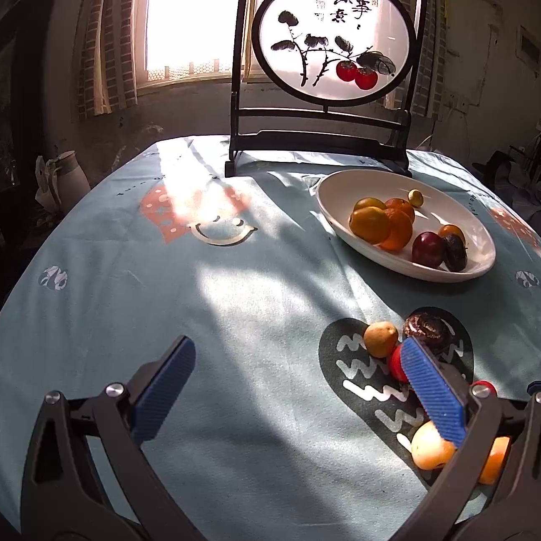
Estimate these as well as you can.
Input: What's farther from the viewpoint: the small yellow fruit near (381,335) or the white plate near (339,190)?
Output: The white plate
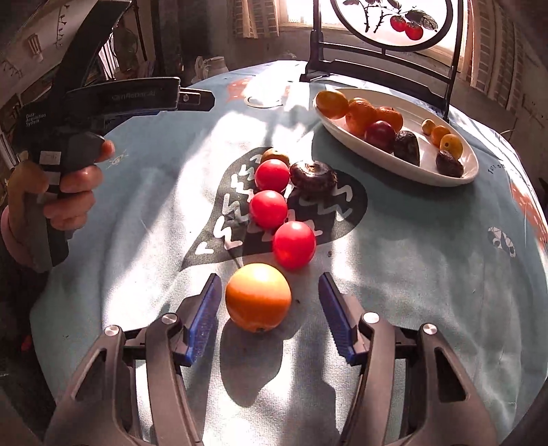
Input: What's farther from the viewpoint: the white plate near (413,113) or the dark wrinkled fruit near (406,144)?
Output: The white plate
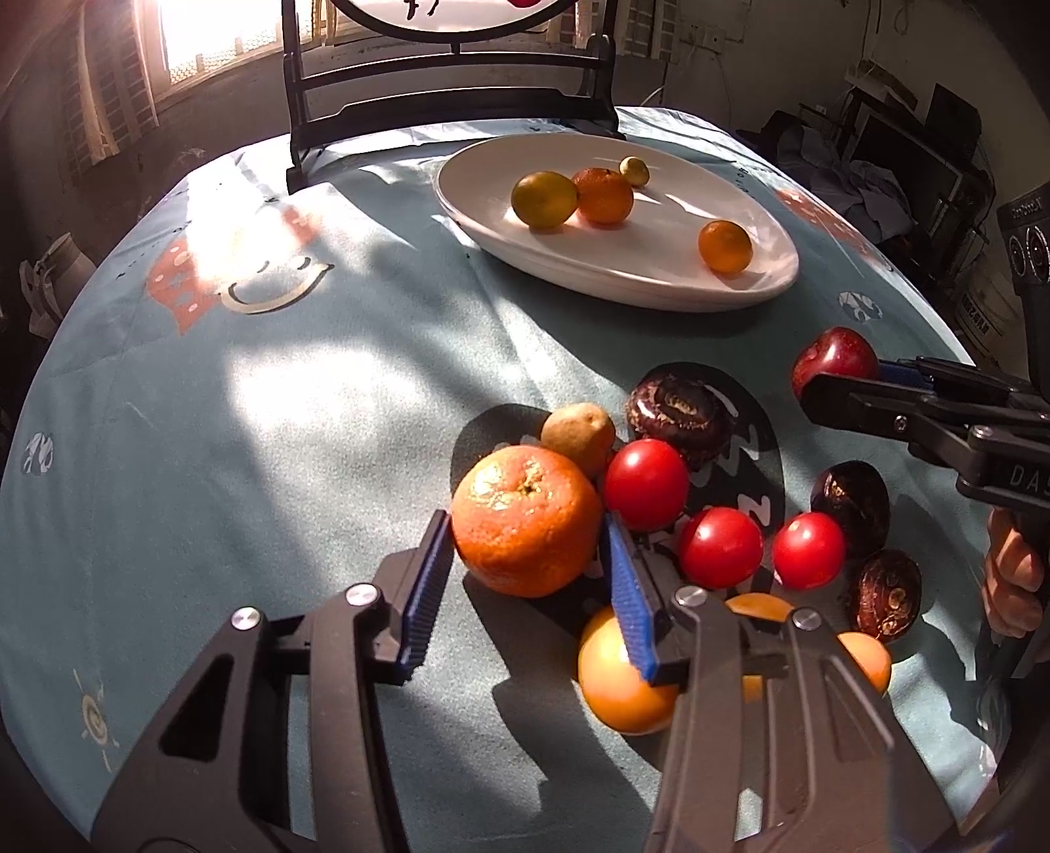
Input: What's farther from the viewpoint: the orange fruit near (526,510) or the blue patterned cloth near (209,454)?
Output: The blue patterned cloth
